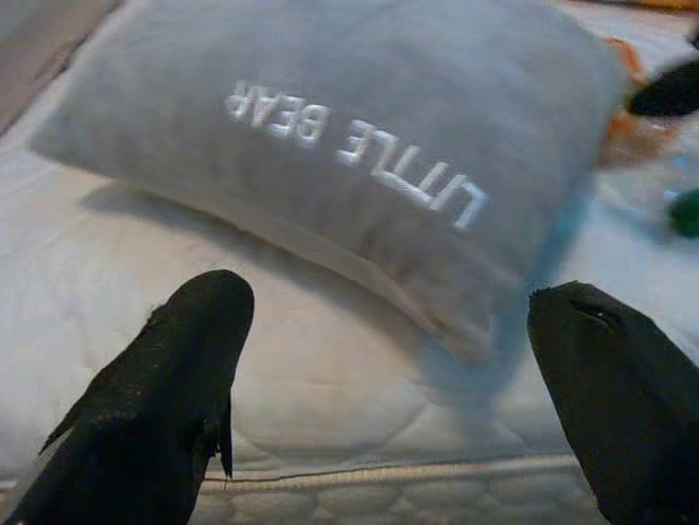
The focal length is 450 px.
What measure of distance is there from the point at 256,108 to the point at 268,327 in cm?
15.2

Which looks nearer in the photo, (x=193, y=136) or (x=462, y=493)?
(x=193, y=136)

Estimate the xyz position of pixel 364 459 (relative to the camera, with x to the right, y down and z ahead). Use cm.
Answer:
(0.9, 13.5, 30.6)

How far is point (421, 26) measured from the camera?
23.9cm

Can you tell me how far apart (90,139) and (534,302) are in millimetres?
350

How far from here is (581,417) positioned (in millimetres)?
79

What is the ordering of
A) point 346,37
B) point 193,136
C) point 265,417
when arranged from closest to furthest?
point 346,37 → point 193,136 → point 265,417

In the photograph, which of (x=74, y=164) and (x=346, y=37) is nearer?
(x=346, y=37)

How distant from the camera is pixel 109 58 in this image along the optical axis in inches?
12.33

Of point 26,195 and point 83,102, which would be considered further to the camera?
point 26,195

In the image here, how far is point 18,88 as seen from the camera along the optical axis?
0.625 m

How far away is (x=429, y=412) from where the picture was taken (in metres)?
0.292

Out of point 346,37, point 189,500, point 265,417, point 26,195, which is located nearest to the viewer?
point 189,500

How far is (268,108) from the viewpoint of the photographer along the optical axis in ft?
0.781

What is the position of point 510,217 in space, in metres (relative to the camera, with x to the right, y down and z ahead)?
(0.074, -0.022, 0.206)

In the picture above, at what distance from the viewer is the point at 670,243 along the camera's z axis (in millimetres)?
306

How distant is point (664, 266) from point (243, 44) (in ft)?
1.000

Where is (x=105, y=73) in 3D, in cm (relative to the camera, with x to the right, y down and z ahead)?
(-17.4, -13.4, 31.3)

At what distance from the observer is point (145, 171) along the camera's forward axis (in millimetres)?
315

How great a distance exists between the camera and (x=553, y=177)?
0.728ft

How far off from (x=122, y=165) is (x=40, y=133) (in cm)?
10.3

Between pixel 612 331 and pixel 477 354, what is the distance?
0.432 feet

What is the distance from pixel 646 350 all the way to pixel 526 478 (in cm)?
30.1
